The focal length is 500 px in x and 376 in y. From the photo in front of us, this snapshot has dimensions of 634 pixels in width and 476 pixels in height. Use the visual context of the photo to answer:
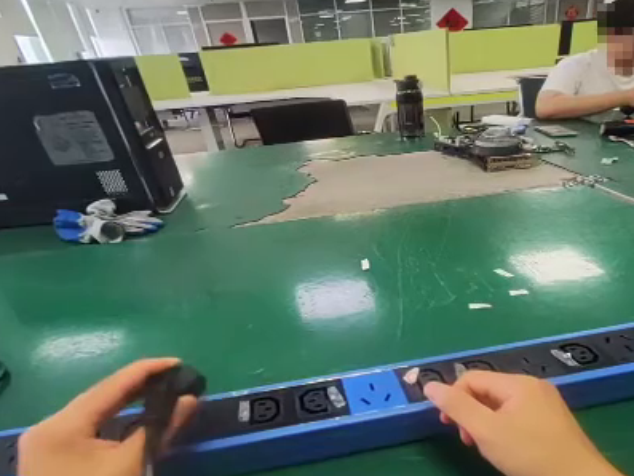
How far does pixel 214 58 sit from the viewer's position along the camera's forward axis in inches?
176.56

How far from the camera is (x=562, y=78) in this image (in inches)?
67.13

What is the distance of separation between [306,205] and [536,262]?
50.0 cm

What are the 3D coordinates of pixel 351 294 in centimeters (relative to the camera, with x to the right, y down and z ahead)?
(4.5, 9.1, 61.0)

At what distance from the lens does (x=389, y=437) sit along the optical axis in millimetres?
355

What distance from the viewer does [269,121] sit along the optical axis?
2.18 meters

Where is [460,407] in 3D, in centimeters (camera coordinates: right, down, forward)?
(9.2, 14.3, 30.9)

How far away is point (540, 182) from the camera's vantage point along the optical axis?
3.217 ft

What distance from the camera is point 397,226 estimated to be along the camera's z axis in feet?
2.68

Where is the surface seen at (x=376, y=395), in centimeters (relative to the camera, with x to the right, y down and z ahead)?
(4.6, 15.6, 36.9)

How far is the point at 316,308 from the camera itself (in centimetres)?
58.5

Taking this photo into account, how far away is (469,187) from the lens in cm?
98.3

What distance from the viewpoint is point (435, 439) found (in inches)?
14.01

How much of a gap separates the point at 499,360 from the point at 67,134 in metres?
0.92
